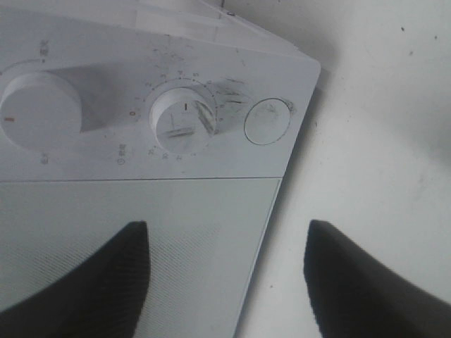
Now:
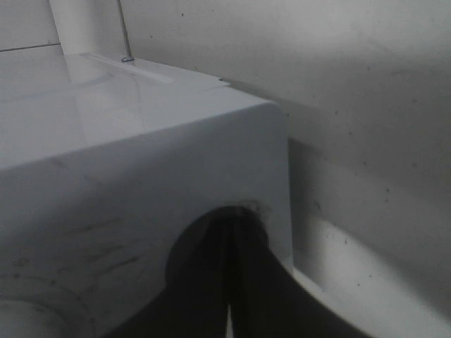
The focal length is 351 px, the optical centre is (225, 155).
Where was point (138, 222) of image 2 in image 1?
[248, 88]
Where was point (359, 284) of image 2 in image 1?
[320, 163]
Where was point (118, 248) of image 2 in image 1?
[237, 94]
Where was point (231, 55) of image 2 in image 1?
[300, 35]
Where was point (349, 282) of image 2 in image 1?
[316, 163]
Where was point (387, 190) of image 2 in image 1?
[349, 116]
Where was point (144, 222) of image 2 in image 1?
[249, 89]
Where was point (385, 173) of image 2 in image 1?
[351, 108]
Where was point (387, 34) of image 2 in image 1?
[373, 49]
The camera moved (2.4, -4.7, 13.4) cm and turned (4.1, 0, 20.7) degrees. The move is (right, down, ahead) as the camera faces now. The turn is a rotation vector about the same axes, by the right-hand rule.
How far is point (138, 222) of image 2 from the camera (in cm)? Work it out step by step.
Match in image 1: (248, 88)
Lens distortion: small
With the camera's turn undone = (248, 88) rotated by (-4.1, 0, -20.7) degrees = (227, 109)
Disparity in y = 109 − 222 = -113 px
Pixels from centre = 109 − 155 = -46 px
Depth = (focal length × move down − pixels from centre × move ahead) ÷ disparity = (351 × (-4.7) − (-46) × 13.4) ÷ (-113) = (-1649.7 − (-616.4)) ÷ (-113) = -1033.3 ÷ (-113) = 9.1 cm
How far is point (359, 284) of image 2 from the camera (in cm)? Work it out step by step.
Match in image 1: (320, 163)
Lens distortion: small
With the camera's turn undone = (320, 163) rotated by (-4.1, 0, -20.7) degrees = (321, 153)
Disparity in y = 153 − 284 = -131 px
Pixels from centre = 153 − 155 = -2 px
Depth = (focal length × move down − pixels from centre × move ahead) ÷ disparity = (351 × (-4.7) − (-2) × 13.4) ÷ (-131) = (-1649.7 − (-26.8)) ÷ (-131) = -1622.9 ÷ (-131) = 12.4 cm
